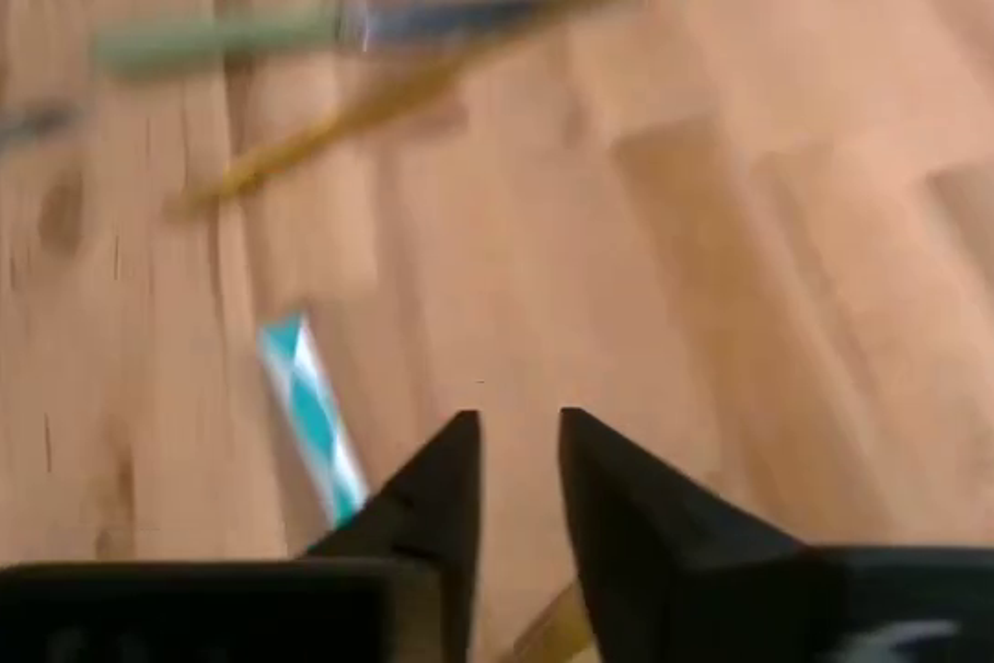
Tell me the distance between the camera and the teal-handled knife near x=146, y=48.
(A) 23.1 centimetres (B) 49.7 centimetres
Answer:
A
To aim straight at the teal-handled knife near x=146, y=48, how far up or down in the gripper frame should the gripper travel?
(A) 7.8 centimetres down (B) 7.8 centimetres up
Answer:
B
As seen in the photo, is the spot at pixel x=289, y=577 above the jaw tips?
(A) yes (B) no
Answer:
B
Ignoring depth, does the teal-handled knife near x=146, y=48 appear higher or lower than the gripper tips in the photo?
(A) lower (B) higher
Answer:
B
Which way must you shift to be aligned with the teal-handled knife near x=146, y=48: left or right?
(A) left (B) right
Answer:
A
